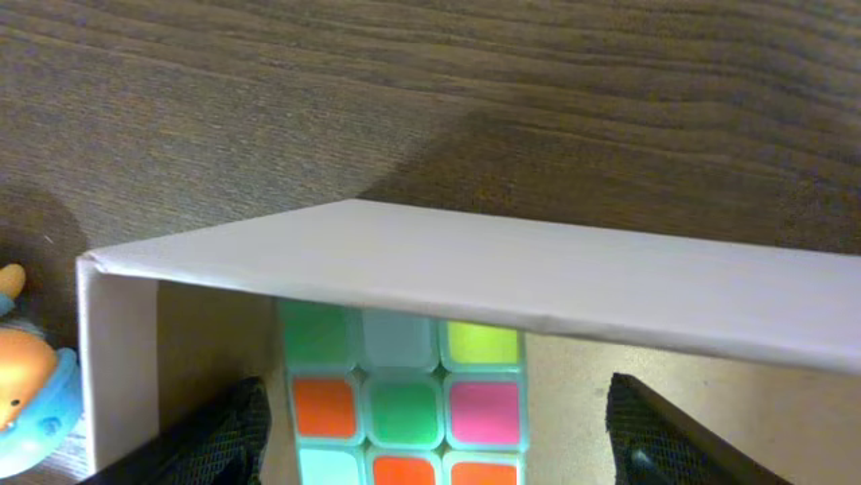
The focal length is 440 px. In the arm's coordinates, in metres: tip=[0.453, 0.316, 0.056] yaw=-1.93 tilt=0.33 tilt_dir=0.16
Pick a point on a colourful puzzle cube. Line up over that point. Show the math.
Colourful puzzle cube: pixel (401, 399)
Going straight down, the gripper lands at: (430, 387)
Gap right in the picture ≈ -0.007 m
Gap up in the picture ≈ -0.004 m
Picture right, in the arm's axes = (cos(yaw), sin(yaw)) = (cos(-1.93), sin(-1.93)) = (-0.352, -0.936)
Picture up, in the arm's axes = (-sin(yaw), cos(yaw)) = (0.936, -0.352)
Move = gap right × picture right + gap up × picture up = -0.007 × (-0.352, -0.936) + (-0.004) × (0.936, -0.352) = (-0.001, 0.008) m
New position = tip + move = (0.453, 0.316) + (-0.001, 0.008) = (0.452, 0.324) m
Distance to move = √((-0.001)² + 0.008²) = 0.008 m
Lined up before moving (within 0.02 m)? 0.008 < 0.02, so yes
